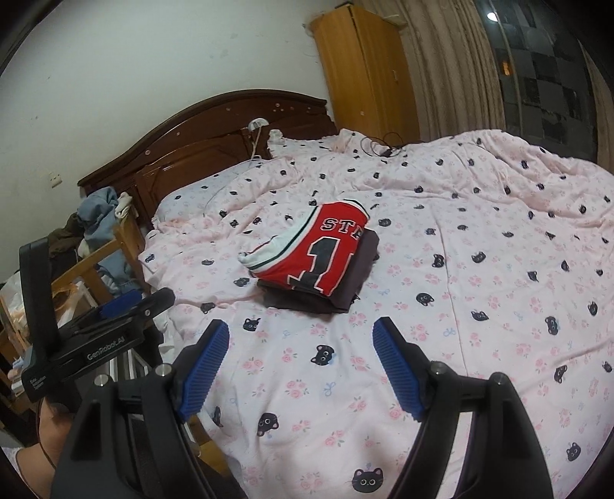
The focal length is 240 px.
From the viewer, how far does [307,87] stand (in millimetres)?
1434

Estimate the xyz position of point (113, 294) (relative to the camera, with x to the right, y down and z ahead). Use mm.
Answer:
(-635, 119, 608)

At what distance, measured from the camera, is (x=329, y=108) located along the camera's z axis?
5.246 ft

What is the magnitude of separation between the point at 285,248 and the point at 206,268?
24.3 centimetres

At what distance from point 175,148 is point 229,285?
106.4 centimetres

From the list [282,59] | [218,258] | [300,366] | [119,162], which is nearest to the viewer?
[300,366]

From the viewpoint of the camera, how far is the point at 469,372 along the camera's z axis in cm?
20.9

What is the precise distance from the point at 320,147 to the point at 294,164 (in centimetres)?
28.1

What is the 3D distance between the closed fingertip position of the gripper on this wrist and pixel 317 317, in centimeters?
22.8

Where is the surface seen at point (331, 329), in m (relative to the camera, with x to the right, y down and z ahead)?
(0.043, 0.099, 0.322)

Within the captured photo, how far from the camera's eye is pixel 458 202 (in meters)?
0.594

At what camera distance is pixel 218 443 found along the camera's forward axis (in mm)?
231

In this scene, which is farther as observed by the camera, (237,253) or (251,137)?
(251,137)

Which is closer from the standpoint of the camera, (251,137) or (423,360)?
(423,360)

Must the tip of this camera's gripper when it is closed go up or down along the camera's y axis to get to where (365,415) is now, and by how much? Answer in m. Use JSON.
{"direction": "down", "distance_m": 0.128}

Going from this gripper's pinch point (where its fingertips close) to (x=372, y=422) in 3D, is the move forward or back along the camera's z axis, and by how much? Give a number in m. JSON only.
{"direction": "forward", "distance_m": 0.065}

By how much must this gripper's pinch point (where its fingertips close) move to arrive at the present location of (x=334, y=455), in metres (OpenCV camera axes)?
(0.032, 0.157, 0.043)

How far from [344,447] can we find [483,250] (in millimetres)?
437

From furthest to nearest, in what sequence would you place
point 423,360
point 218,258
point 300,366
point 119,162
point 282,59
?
1. point 282,59
2. point 119,162
3. point 218,258
4. point 300,366
5. point 423,360

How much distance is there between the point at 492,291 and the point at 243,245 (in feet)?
1.833

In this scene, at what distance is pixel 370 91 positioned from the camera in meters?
1.276

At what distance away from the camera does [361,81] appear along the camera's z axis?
127.1 cm

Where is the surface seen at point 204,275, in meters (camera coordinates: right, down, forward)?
(-0.214, 0.037, 0.495)

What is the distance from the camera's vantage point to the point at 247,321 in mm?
364

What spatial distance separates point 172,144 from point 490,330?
4.824 feet

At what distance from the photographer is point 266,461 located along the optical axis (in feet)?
0.595

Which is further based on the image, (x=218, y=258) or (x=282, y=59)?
(x=282, y=59)
